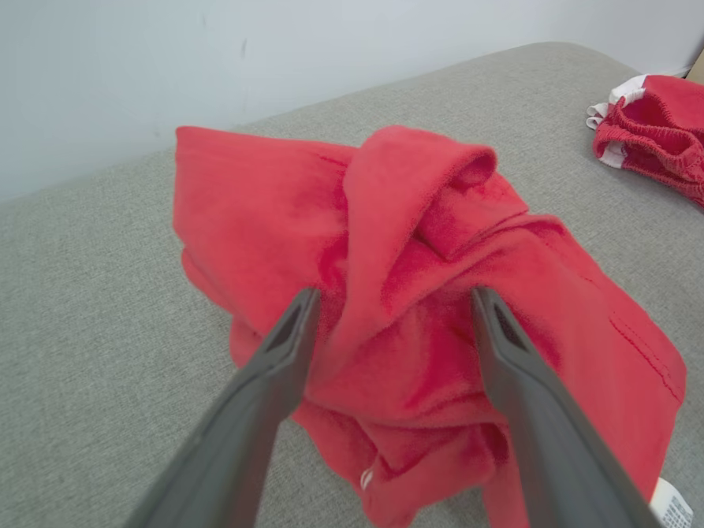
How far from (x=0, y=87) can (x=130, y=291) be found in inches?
11.11

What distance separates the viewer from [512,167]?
0.948 ft

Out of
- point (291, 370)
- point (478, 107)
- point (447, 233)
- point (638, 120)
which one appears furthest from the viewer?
point (478, 107)

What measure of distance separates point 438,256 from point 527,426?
0.171 feet

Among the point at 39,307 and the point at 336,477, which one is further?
the point at 39,307

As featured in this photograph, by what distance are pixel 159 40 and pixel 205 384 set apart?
1.179 ft

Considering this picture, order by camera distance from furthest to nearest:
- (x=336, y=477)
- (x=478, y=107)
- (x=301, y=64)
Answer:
(x=301, y=64), (x=478, y=107), (x=336, y=477)

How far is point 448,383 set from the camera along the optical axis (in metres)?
0.106

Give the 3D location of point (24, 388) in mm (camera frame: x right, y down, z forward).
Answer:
(-150, 57, 186)

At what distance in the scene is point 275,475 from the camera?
0.161 metres

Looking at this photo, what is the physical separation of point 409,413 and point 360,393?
15 mm

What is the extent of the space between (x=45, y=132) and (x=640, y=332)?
0.507m

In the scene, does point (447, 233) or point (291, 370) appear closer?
point (291, 370)

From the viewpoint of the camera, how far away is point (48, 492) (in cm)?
15.9

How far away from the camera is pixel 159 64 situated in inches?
15.72

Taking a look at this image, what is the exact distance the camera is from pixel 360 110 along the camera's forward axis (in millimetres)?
355

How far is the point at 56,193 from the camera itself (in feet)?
0.950

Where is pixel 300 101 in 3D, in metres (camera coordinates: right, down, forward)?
(-0.066, -0.211, 0.505)

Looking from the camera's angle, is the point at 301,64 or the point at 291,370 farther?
the point at 301,64

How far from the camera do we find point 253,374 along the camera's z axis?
79 mm

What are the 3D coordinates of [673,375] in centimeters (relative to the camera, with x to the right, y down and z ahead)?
(15.0, 5.2, 16.4)

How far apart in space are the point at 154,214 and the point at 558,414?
0.858 ft

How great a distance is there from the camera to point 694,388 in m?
0.187
